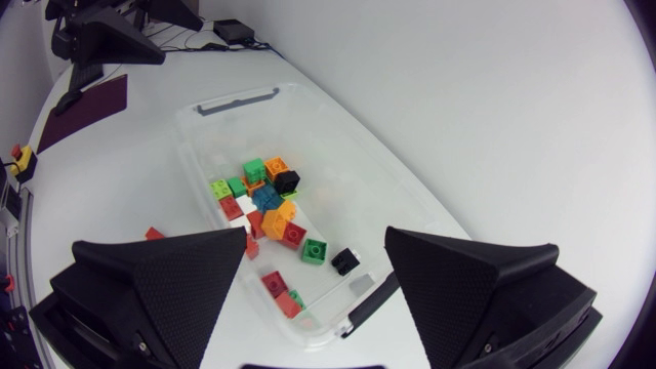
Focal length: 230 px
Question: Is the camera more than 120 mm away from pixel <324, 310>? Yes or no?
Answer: yes

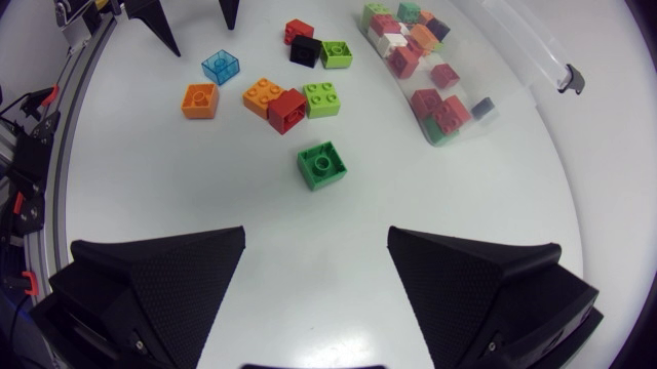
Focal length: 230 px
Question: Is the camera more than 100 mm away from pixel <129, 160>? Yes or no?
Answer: yes

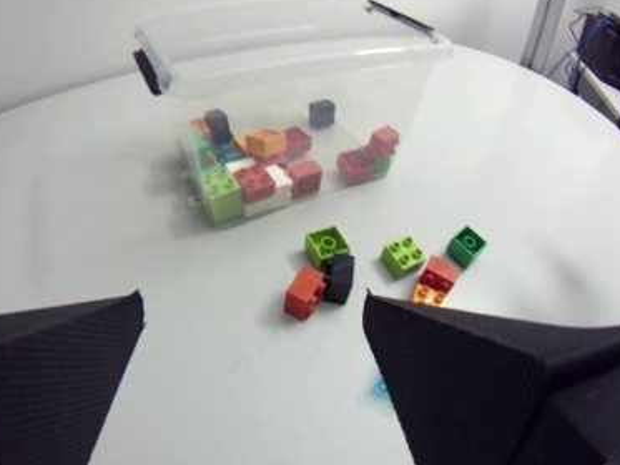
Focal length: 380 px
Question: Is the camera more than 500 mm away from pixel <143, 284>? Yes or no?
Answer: no

